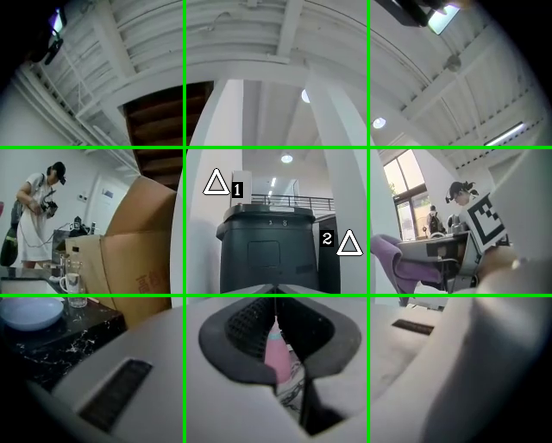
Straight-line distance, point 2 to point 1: 100.3 cm.
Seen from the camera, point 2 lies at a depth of 57.8 cm.
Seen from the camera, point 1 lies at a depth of 96.7 cm.
